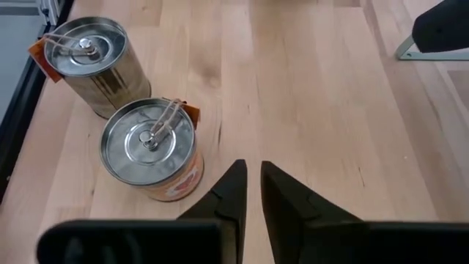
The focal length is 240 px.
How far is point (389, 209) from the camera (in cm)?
26.2
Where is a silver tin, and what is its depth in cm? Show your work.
Pixel: (101, 72)
Edge pixels: (66, 81), (131, 47)
Span in the image = sqrt((131 - 66)**2 + (81 - 47)**2) = 73 px
Physical span ~ 6.8 cm
Distance = focal length * physical span / span in the image = 240 * 6.8 / 73 = 22.4 cm
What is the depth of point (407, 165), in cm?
28.4
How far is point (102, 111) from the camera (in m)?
0.272
